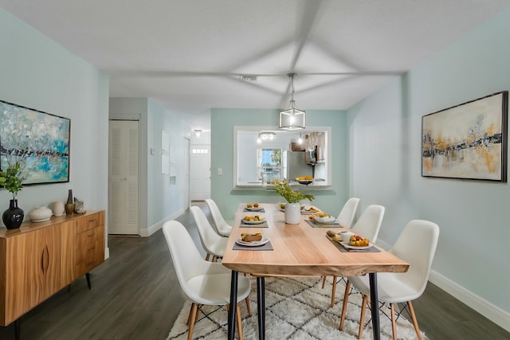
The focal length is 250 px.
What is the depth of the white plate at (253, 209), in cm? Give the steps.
Edge pixels: (243, 209), (264, 209)
True span ≈ 24.5 cm
Span in pixels = 264 − 243 = 21 px
Depth = focal length × true span ÷ span in pixels = 250 × 24.5 ÷ 21 = 291.7 cm
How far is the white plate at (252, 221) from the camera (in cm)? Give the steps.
Edge pixels: (241, 221), (266, 221)
True span ≈ 23.3 cm
Span in pixels = 266 − 241 = 25 px
Depth = focal length × true span ÷ span in pixels = 250 × 23.3 ÷ 25 = 233.0 cm
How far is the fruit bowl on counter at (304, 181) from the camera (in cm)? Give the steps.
Edge pixels: (295, 180), (313, 180)
True span ≈ 24.6 cm
Span in pixels = 313 − 295 = 18 px
Depth = focal length × true span ÷ span in pixels = 250 × 24.6 ÷ 18 = 341.7 cm
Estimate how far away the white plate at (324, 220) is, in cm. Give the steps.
Edge pixels: (314, 220), (335, 220)
True span ≈ 19.9 cm
Span in pixels = 335 − 314 = 21 px
Depth = focal length × true span ÷ span in pixels = 250 × 19.9 ÷ 21 = 236.9 cm
